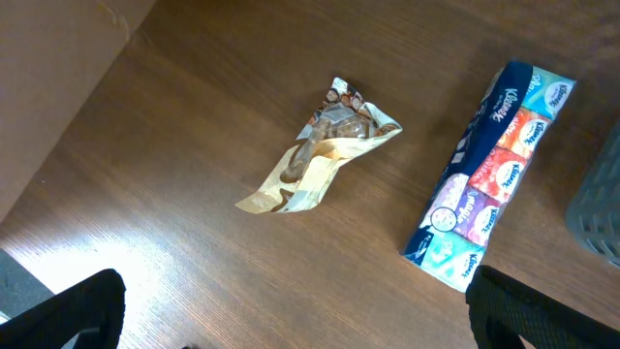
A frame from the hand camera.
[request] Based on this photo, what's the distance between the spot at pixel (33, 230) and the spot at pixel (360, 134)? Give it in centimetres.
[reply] My estimate is 51.3 centimetres.
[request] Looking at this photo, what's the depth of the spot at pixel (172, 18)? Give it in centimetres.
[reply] 50.4 centimetres, roughly.
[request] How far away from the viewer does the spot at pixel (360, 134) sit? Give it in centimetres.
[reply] That's 35.9 centimetres.
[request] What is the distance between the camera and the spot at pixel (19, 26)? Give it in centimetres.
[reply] Maybe 37.6 centimetres.
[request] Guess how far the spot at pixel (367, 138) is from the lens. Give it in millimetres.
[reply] Its depth is about 355 millimetres.
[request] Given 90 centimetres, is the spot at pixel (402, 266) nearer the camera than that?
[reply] Yes.
